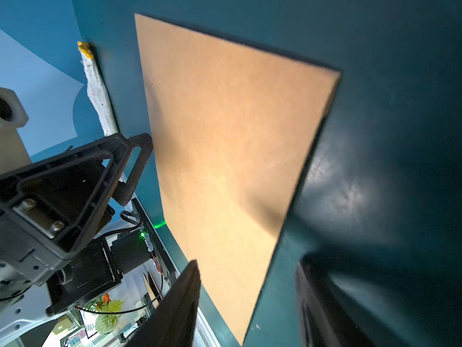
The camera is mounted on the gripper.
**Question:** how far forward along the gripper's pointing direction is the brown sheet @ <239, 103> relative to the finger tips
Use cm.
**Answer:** 3.4

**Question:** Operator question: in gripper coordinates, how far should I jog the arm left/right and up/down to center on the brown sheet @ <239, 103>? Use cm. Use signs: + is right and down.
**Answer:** -0.3, -7.0

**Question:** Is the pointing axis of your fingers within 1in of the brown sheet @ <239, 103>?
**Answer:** no

